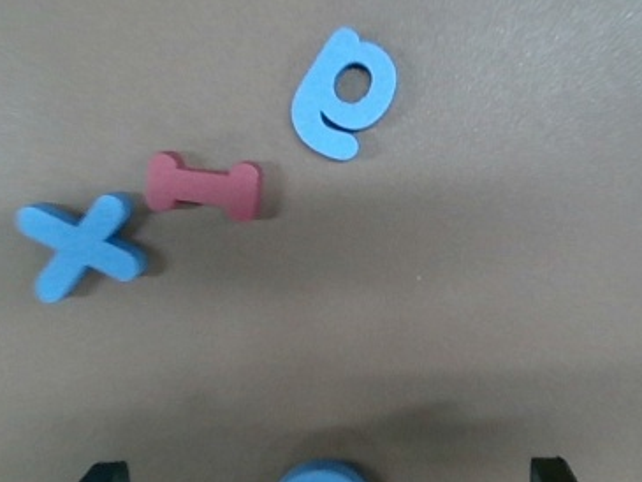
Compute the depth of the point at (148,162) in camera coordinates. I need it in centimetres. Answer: 20.5 cm
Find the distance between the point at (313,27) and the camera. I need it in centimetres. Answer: 19.4 cm
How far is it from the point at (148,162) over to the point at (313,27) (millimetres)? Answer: 63 mm
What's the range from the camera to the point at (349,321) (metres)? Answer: 0.205 m
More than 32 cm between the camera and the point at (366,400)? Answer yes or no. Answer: no
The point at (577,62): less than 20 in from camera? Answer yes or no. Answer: yes
